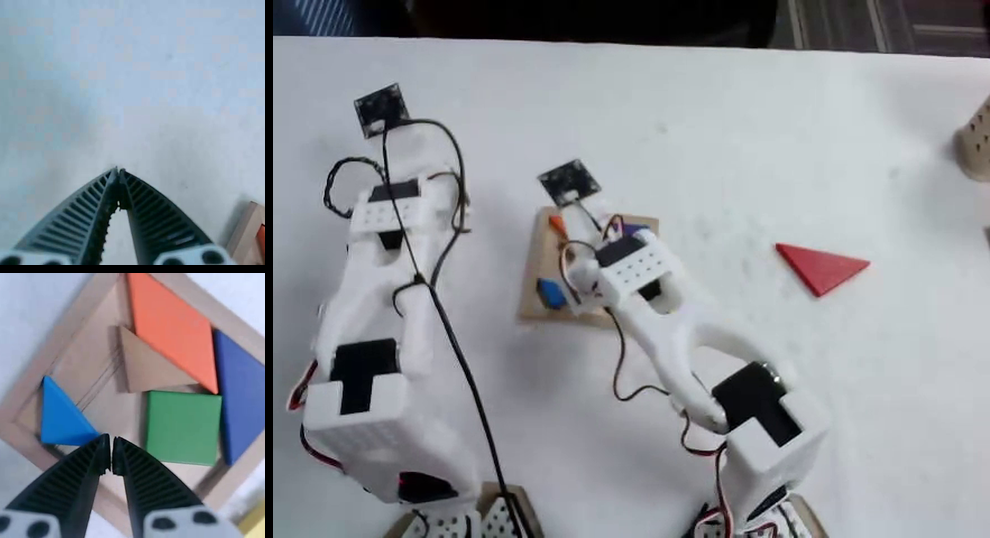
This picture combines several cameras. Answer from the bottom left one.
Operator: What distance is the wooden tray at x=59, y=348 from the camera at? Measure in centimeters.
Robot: 12
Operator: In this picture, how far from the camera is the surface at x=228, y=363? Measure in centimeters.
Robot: 12
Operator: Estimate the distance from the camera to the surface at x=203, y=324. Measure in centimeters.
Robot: 12
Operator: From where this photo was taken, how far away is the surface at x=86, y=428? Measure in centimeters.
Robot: 13
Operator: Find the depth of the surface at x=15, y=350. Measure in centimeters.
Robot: 13
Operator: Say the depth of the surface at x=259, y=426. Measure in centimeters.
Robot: 12
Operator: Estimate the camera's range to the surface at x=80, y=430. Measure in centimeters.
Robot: 13
